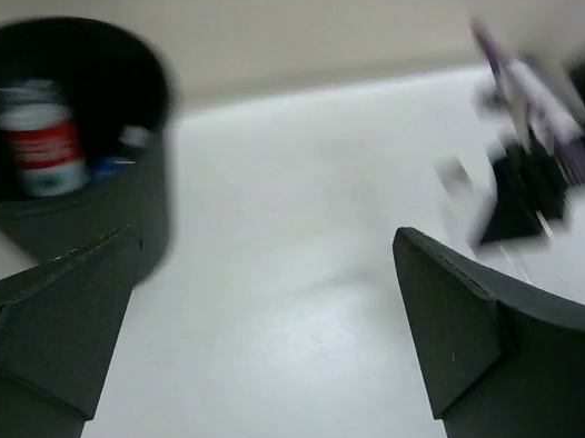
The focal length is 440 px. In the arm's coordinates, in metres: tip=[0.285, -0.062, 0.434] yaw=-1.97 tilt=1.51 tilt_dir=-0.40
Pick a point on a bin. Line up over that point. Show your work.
Bin: at (112, 78)
Spot straight below the gripper: (242, 417)
Offset right in the image ≈ -0.151 m
Offset up in the image ≈ 0.262 m
Image right, in the arm's axes = (cos(yaw), sin(yaw)) = (cos(-1.97), sin(-1.97)) = (-0.389, -0.921)
Image up, in the arm's axes = (-sin(yaw), cos(yaw)) = (0.921, -0.389)
Move = offset right × image right + offset up × image up = -0.151 × (-0.389, -0.921) + 0.262 × (0.921, -0.389) = (0.300, 0.037) m
New position = tip + move = (0.285, -0.062) + (0.300, 0.037) = (0.585, -0.025) m
Length of the move = √(0.300² + 0.037²) = 0.302 m
Lined up before moving (within 0.02 m)? 0.302 ≥ 0.02, so no
